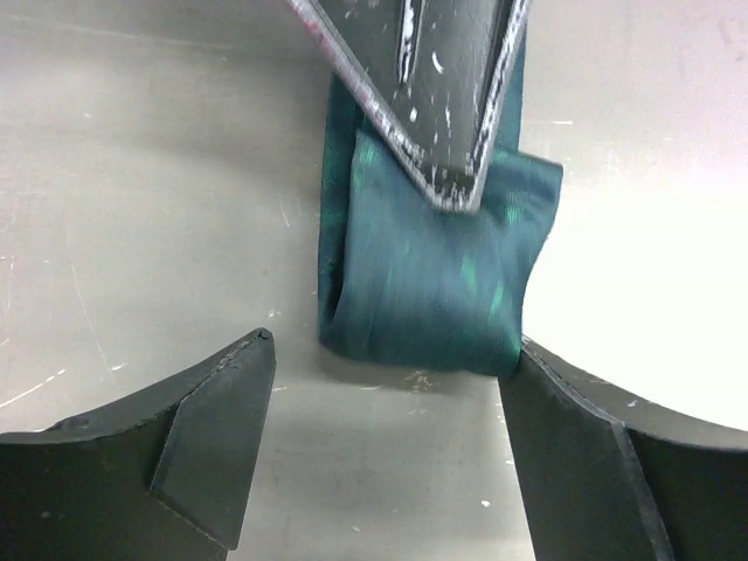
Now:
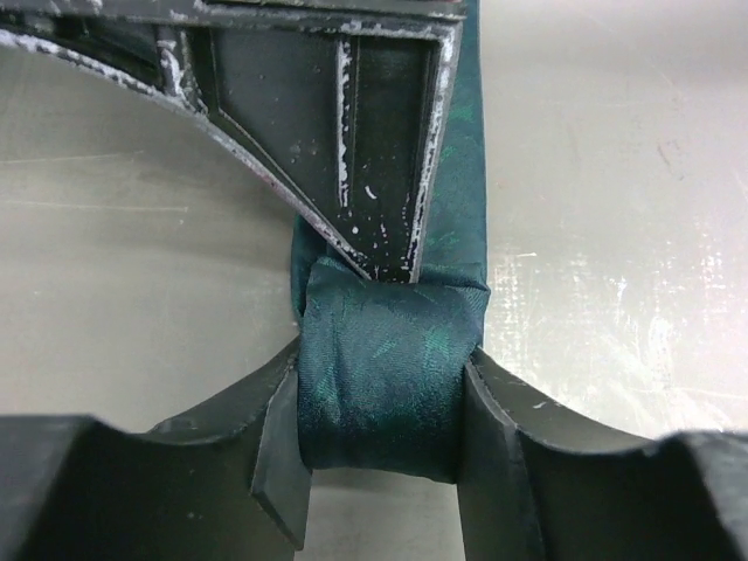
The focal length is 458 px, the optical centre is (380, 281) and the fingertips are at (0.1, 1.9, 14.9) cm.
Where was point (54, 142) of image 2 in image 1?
out of view
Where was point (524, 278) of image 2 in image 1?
[556, 144]
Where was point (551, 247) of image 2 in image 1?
[588, 115]
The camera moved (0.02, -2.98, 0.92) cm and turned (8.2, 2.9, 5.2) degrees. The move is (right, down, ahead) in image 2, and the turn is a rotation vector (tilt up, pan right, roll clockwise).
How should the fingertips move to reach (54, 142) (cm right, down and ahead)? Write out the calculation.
In image 1: out of view, so can't triangulate
Depth by eye ≈ 16.0 cm
Right of the camera ≈ -11.6 cm
Down from the camera ≈ -4.9 cm
From the fingertips = (right, down, depth) - fingertips = (-11.6, -4.9, 16.0) - (0.1, 1.9, 14.9) = (-11.7, -6.8, 1.1) cm
Between the fingers? no
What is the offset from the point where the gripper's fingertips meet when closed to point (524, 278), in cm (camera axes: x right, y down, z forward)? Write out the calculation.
In image 1: (556, 144)
Lens distortion: small
With the camera's turn undone = (556, 144) rotated by (-8.2, -2.9, -5.2) degrees = (515, 201)
Disparity in y = 201 - 278 = -77 px
Pixels from centre = 201 - 281 = -80 px
Depth = (focal length · move down - pixels from centre · move ahead) / disparity = (458 · (-2.98) - (-80) · 0.92) / (-77) = (-1364.84 - (-73.6)) / (-77) = -1291.24 / (-77) = 16.8 cm
Right of the camera = (x - centre x) · depth / focal length = (524 - 380) · 16.8 / 458 = 5.3 cm
Down from the camera = (y - centre y) · depth / focal length = (278 - 281) · 16.8 / 458 = -0.1 cm
From the fingertips = (right, down, depth) - fingertips = (5.3, -0.1, 16.8) - (0.1, 1.9, 14.9) = (5.2, -2.0, 1.9) cm
Between the fingers? no
